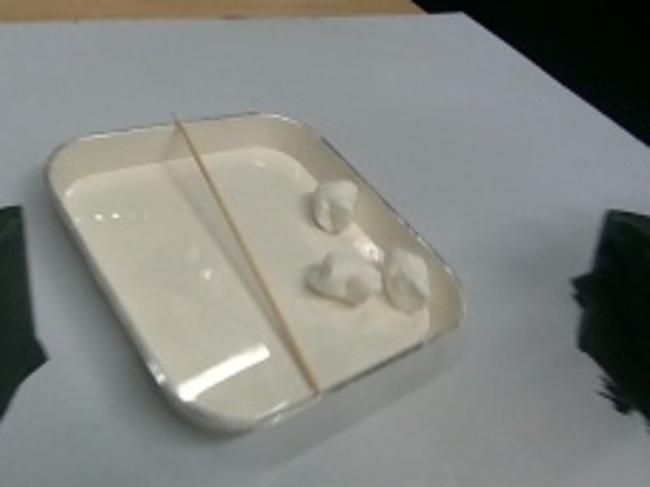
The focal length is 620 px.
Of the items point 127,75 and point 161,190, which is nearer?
point 161,190

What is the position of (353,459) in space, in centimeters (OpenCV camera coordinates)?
(0.9, 7.7, 22.8)

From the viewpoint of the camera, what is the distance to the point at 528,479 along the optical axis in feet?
0.829

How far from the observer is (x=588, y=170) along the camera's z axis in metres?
0.465

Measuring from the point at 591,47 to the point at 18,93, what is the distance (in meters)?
0.815

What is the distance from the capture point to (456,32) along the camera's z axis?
57.6 centimetres

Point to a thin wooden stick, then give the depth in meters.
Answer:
(244, 250), 0.277 meters

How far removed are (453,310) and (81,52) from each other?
0.247 meters

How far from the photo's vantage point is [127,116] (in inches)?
12.43

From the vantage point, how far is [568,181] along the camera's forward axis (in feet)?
1.452

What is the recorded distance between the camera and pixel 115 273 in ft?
0.790

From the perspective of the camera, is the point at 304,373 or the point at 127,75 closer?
the point at 304,373

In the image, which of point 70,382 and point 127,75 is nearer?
point 70,382

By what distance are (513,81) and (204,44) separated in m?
0.273

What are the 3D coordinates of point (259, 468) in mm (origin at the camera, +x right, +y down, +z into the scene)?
(-23, 75, 211)

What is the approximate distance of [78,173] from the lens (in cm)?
26.5

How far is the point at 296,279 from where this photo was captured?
10.91 inches

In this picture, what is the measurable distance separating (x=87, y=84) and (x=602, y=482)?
0.305 meters
